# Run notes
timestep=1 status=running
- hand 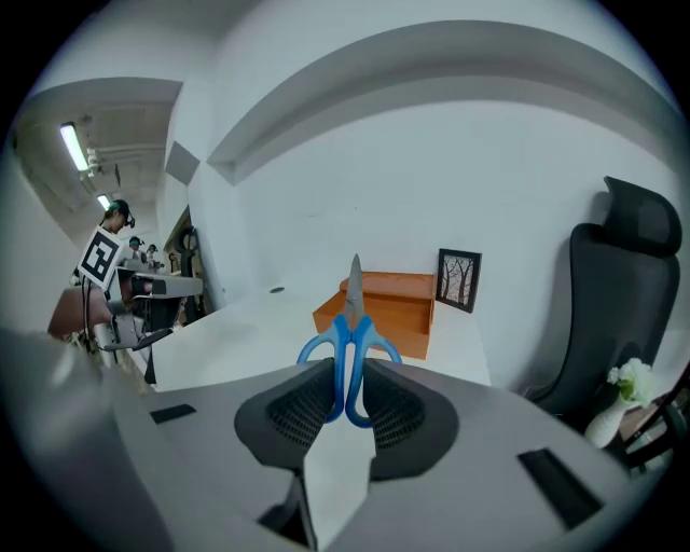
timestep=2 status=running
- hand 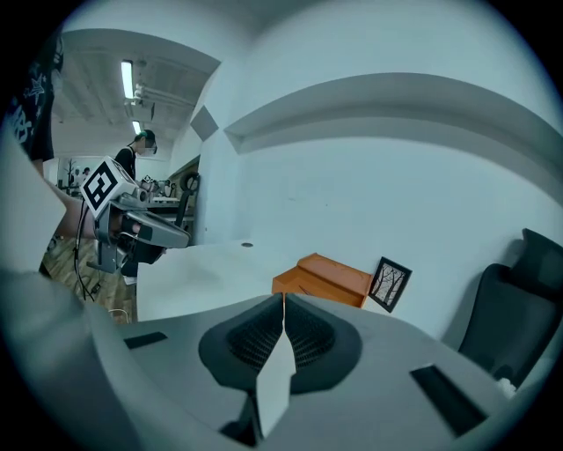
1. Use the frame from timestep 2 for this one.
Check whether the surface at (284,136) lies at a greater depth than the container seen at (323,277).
yes
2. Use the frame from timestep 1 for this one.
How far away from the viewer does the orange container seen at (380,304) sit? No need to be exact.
0.41 meters
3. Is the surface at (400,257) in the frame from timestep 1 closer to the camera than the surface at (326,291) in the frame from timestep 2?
no
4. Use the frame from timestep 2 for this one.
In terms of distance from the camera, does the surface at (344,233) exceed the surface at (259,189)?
no
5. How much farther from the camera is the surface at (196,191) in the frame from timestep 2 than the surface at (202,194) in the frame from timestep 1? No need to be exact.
0.37 meters
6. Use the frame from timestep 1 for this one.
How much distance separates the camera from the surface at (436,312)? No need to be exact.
0.39 meters
